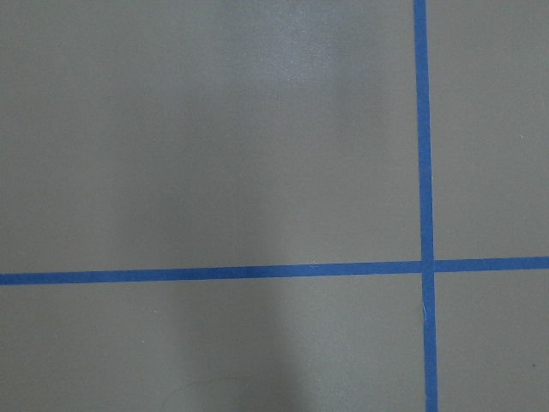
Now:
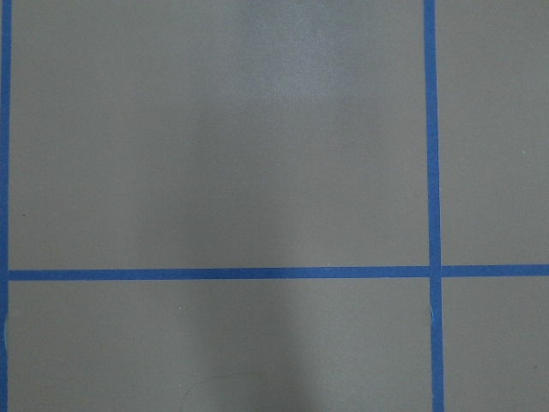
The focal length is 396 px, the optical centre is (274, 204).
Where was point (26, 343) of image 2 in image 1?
out of view
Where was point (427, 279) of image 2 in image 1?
[419, 275]
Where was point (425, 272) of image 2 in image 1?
[416, 267]
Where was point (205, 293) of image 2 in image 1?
[182, 294]
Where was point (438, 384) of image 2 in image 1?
[431, 384]
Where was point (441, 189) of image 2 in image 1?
[433, 178]
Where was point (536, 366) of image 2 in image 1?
[534, 364]
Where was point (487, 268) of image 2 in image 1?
[482, 262]
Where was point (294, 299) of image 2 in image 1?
[278, 300]
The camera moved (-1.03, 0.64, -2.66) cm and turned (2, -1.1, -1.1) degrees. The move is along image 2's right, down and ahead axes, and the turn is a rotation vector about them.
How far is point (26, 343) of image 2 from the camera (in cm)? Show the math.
Same point in image 1: out of view, so can't triangulate
Depth by eye ≈ 37.8 cm
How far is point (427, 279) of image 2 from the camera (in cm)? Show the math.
Same point in image 1: (419, 275)
Lens distortion: small
Corrected for the turn = (419, 275) rotated by (-2, 1.1, 1.1) degrees = (427, 293)
Disparity in y = 293 - 279 = 14 px
Pixels from centre = 293 - 204 = 89 px
Depth = (focal length * move down - pixels from centre * move ahead) / disparity = (396 * 0.64 - 89 * (-2.66)) / 14 = (253.44 - (-236.74)) / 14 = 490.18 / 14 = 35.0 cm
